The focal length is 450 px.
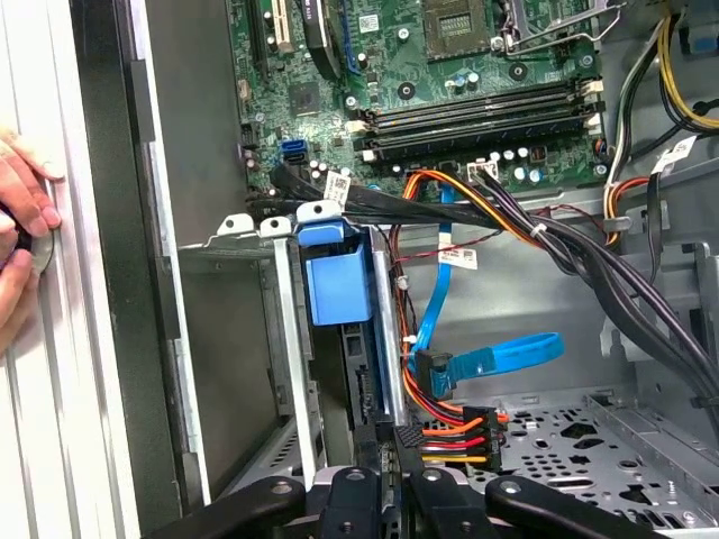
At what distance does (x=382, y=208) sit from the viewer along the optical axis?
24.6 centimetres

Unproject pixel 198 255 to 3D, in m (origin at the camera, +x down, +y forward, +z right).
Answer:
(-0.009, 0.219, -0.078)

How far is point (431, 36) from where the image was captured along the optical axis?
11.94 inches

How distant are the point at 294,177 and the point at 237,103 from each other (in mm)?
103

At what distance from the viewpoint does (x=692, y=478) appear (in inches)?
7.34

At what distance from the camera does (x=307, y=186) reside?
253 millimetres

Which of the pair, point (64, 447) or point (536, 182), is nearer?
point (536, 182)

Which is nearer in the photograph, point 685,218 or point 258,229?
point 258,229

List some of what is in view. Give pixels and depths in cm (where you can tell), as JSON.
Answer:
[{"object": "power connector", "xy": [489, 437], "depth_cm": 17.6}, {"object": "drive cage", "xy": [289, 372]}, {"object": "blue data cable", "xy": [494, 354]}]

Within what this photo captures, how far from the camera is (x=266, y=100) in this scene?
320mm

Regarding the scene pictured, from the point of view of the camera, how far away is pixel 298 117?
317 millimetres

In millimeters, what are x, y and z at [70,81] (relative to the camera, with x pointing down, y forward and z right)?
(-158, 361, -235)

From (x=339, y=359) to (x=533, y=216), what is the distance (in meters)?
0.148

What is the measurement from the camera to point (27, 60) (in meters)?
0.364

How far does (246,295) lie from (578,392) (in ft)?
0.794

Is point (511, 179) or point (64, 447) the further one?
point (64, 447)

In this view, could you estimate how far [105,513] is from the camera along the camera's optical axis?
0.364 meters

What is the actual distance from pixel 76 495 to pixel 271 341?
21.7cm
